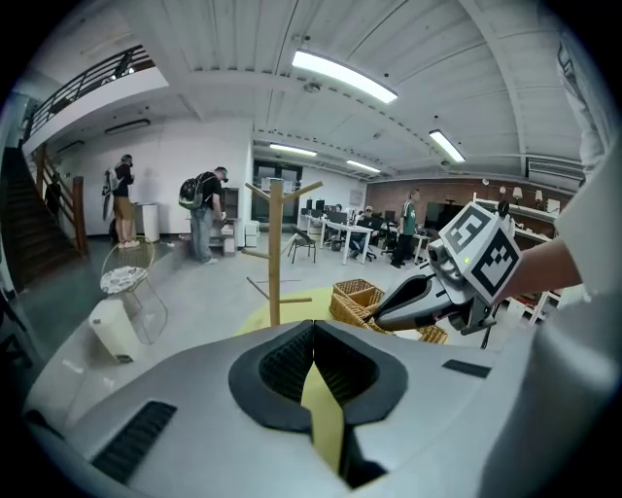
Query: Find how much deeper pixel (390, 247) is than pixel (218, 287) in this image. In centimetres, please.
Result: 257 centimetres
Query: Find how much deeper pixel (335, 251) is than pixel (242, 175) in this image. In centimetres, please.
Result: 118 centimetres
Query: I want to know how far pixel (348, 147) is from the camera. In centimetres, please.
Result: 364 centimetres
Query: How far off is pixel (231, 172) from whoever took this picture (centimetres)?
Result: 256 centimetres
